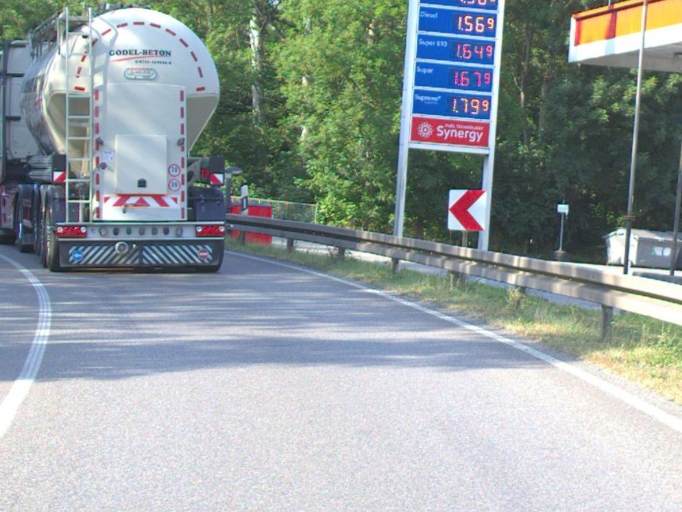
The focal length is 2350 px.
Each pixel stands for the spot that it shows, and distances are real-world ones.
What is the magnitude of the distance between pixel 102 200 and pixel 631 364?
15665 millimetres

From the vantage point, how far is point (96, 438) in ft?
44.5

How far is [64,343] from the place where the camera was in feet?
67.6

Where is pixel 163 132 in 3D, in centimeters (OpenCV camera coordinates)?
(-250, -173, 3327)

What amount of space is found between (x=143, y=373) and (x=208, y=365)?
913 millimetres

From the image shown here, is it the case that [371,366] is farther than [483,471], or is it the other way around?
[371,366]

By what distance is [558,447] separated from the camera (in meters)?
13.5

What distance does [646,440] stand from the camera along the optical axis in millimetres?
13546

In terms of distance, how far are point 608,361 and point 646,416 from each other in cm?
407

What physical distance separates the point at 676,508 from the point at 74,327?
41.2 ft

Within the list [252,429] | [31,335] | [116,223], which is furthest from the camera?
[116,223]

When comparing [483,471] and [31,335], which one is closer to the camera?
[483,471]

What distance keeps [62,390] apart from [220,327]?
6.45 metres

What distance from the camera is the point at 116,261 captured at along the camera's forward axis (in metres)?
33.1

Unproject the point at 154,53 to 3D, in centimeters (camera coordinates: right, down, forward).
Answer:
(-264, -284, 3340)

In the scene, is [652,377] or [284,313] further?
[284,313]

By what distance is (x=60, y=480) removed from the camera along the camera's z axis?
11769mm

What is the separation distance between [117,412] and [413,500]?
4357 millimetres

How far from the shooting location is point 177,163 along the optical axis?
3318cm

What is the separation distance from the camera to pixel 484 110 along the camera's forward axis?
43215 millimetres

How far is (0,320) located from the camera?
23.7 meters

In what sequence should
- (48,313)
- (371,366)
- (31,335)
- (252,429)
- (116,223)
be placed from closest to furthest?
(252,429) < (371,366) < (31,335) < (48,313) < (116,223)

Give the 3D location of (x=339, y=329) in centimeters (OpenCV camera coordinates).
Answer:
(-2, 71, 2305)
